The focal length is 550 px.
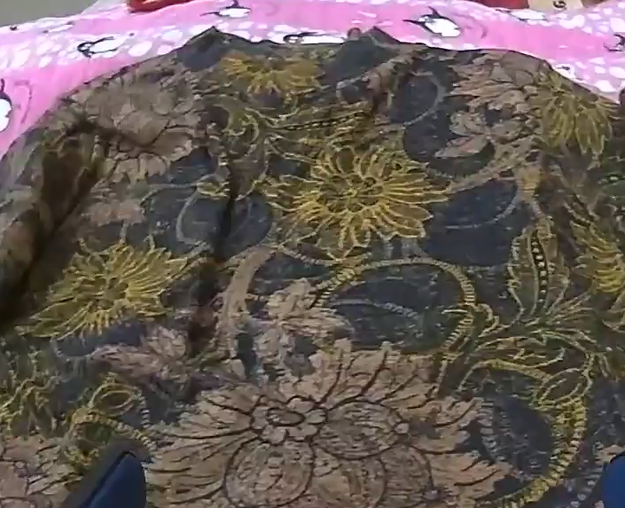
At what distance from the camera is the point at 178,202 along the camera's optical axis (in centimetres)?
33.0

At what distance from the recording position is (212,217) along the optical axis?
30.3 cm

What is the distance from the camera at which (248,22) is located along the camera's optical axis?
44.5 cm

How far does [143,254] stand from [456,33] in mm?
321

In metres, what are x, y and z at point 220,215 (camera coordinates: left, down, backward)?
(0.052, -0.022, -0.305)

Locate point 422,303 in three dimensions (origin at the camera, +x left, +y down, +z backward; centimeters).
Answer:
(-5.3, 2.4, -26.1)

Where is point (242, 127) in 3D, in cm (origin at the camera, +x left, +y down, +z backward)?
(4.7, -8.4, -35.5)

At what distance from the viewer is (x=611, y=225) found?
0.907 feet

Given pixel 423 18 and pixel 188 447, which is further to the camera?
pixel 423 18

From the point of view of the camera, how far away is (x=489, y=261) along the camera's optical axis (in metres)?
0.271

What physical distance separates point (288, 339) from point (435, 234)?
9.6 centimetres

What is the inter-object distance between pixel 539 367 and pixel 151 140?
28.9 centimetres

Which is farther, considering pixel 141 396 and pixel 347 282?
pixel 347 282

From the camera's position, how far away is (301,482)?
199mm

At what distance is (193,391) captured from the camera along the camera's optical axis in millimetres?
231

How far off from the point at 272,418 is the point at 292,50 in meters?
0.283

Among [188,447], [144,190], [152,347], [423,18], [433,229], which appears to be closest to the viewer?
[188,447]

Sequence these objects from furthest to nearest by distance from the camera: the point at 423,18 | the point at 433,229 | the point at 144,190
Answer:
the point at 423,18
the point at 144,190
the point at 433,229

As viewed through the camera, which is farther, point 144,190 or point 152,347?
point 144,190

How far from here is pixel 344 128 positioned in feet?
1.086

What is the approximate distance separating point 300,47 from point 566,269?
0.843 ft

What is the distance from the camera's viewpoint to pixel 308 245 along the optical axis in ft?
0.956

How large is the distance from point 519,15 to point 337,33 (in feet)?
0.651
